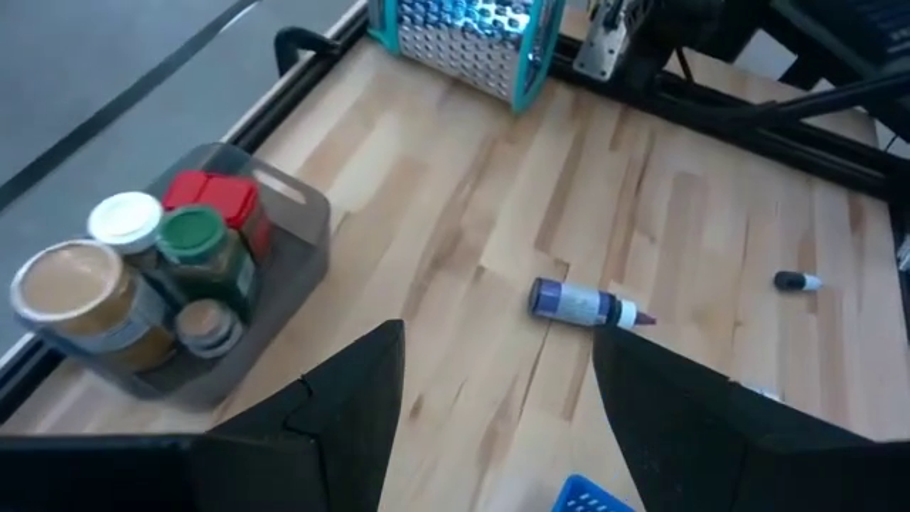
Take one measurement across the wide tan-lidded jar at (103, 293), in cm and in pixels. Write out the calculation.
True size ≈ 6.4 cm
Edges: (78, 346), (120, 259)
Apparent size = √((120 − 78)² + (346 − 259)²) = 97 px
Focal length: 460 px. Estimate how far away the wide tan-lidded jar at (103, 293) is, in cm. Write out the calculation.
Depth = focal length × true size ÷ apparent size = 460 × 6.4 ÷ 97 = 30.4 cm
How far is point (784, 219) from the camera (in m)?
0.551
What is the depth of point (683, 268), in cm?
49.7
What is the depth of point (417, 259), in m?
0.460
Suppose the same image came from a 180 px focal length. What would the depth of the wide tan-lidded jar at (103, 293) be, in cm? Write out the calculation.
Depth = focal length × true size ÷ apparent size = 180 × 6.4 ÷ 97 = 11.9 cm
